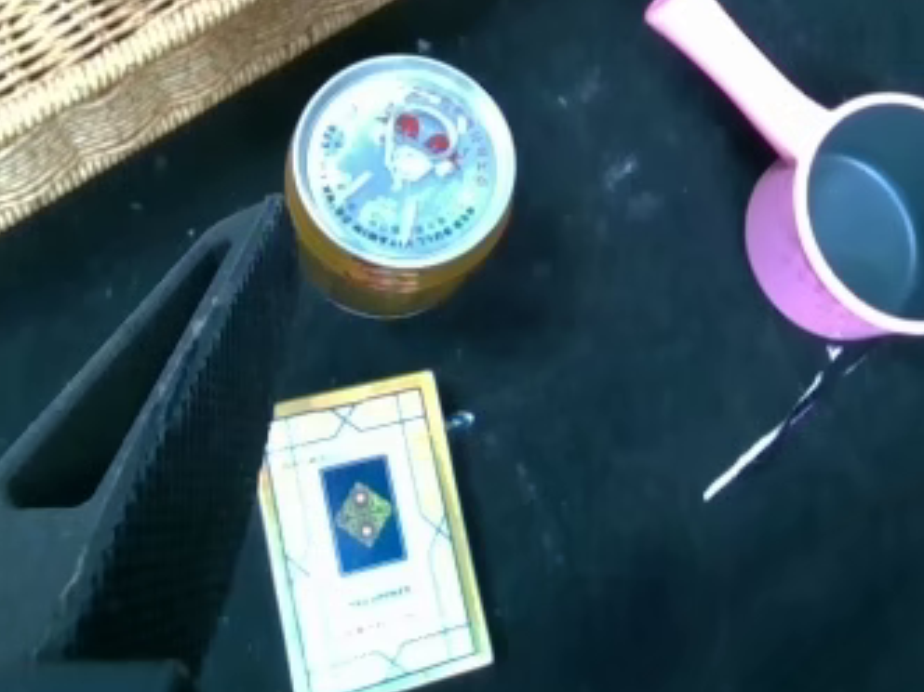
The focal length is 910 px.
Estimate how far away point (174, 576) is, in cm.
8.0
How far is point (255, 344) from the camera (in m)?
0.102
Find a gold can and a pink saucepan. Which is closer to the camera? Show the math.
Gold can: at (403, 163), depth ≈ 24.4 cm
Pink saucepan: at (863, 196), depth ≈ 36.7 cm
Comparison: 24.4 < 36.7
Answer: gold can
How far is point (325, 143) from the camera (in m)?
0.239
